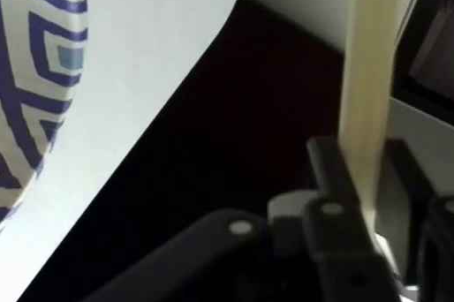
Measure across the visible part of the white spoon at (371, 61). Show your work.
Real span ≈ 1.1 cm
Edge pixels: (345, 59), (394, 64)
Apparent span = √((394 - 345)² + (64 - 59)²) = 49 px
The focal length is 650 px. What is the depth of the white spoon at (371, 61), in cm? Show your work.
Depth = focal length × real span / apparent span = 650 × 1.1 / 49 = 14.6 cm
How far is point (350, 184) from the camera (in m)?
0.14
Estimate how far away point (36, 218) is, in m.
0.34
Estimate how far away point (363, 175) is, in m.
0.16
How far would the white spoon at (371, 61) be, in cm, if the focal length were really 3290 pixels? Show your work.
Depth = focal length × real span / apparent span = 3290 × 1.1 / 49 = 73.9 cm
